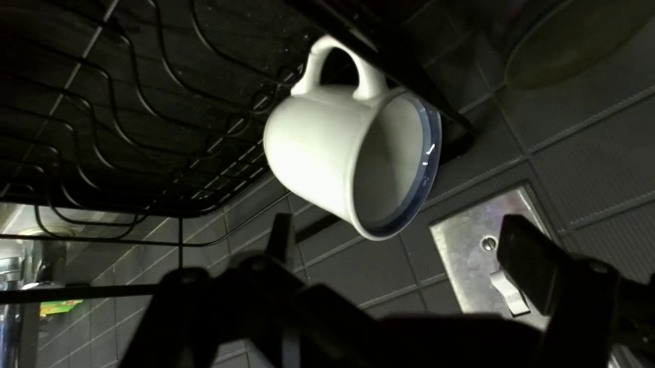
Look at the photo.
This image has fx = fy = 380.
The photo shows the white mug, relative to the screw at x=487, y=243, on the left.
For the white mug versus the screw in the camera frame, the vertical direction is up.
